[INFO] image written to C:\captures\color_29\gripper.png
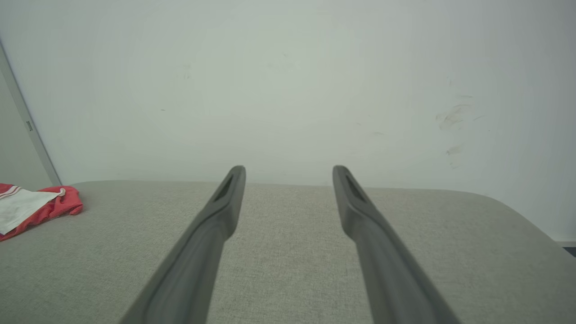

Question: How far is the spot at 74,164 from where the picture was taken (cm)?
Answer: 85.7 centimetres

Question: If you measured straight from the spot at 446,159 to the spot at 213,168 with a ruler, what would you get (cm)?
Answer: 71.2 centimetres

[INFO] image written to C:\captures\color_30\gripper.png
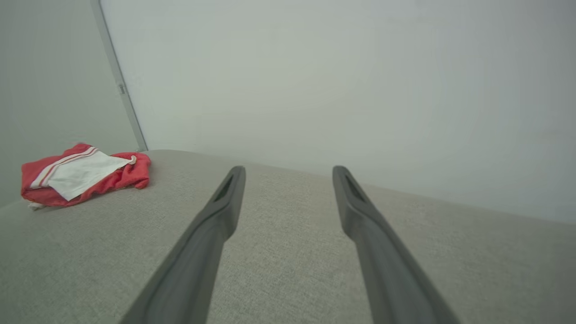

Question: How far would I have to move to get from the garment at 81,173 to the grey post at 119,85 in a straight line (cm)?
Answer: 66.1 centimetres

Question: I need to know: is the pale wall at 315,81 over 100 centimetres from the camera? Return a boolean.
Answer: false

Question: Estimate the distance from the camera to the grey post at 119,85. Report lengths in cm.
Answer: 86.2 centimetres

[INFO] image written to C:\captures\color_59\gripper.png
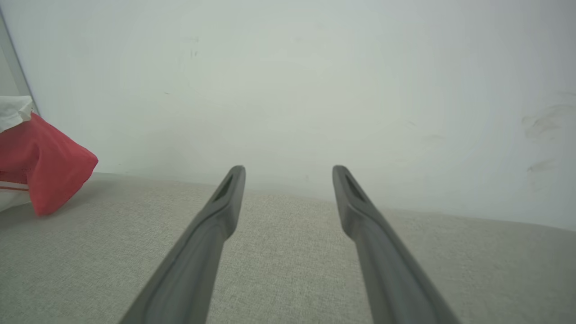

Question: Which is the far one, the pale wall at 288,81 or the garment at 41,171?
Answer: the pale wall

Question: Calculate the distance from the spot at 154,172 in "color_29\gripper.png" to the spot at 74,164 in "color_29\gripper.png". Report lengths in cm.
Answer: 38.4 centimetres

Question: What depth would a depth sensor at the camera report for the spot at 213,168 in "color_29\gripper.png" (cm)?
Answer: 74.5 centimetres

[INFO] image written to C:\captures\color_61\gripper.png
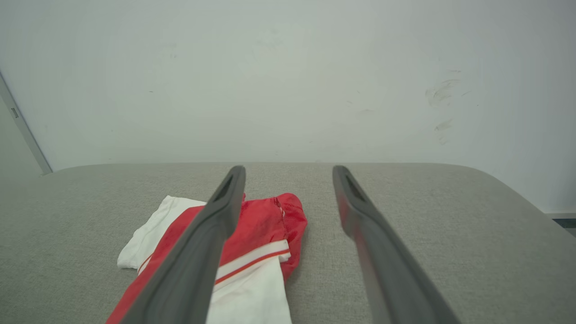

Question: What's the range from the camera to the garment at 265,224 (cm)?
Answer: 22.2 centimetres

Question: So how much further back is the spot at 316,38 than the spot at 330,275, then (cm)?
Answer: 32.5 centimetres

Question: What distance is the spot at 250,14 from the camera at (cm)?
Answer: 55.8 centimetres

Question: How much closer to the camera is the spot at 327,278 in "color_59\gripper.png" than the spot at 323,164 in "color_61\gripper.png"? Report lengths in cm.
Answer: 27.8 centimetres

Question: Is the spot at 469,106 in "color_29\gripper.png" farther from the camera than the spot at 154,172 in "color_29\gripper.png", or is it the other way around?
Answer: the spot at 154,172 in "color_29\gripper.png"

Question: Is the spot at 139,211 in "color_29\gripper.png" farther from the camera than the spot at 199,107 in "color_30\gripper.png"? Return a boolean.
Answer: false

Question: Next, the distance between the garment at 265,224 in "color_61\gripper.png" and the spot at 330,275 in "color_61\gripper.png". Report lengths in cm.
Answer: 9.1 centimetres

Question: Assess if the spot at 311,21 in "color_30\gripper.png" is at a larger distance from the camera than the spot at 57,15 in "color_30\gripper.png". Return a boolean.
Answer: false

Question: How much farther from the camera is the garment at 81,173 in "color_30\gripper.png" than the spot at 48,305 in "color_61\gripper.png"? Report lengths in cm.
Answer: 15.5 centimetres

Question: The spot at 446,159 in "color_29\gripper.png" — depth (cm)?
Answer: 60.7 centimetres

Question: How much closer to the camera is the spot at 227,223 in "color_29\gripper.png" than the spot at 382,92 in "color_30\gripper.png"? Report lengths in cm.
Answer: 38.0 centimetres

